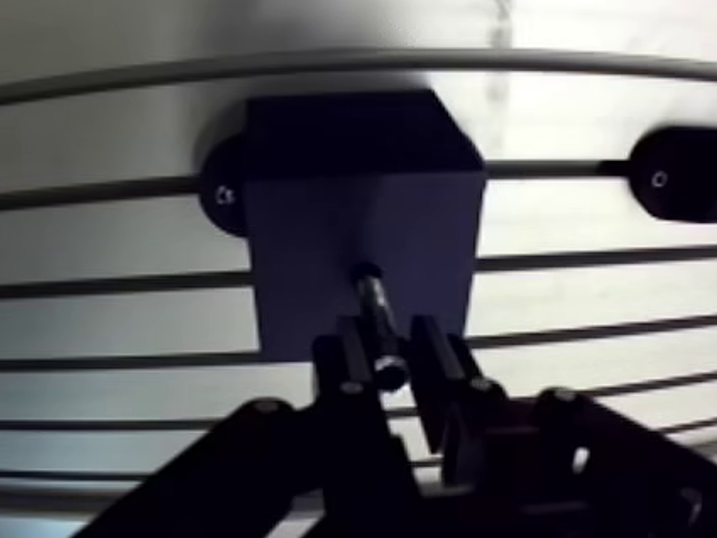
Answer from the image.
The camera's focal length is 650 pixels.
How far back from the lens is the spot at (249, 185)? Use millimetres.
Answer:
189 millimetres
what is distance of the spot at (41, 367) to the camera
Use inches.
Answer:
12.4 inches
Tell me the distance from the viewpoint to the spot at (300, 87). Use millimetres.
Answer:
244 millimetres
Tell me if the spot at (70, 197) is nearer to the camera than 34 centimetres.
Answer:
yes
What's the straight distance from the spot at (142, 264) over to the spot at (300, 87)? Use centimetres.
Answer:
10.9 centimetres
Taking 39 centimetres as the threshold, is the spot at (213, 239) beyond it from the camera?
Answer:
no
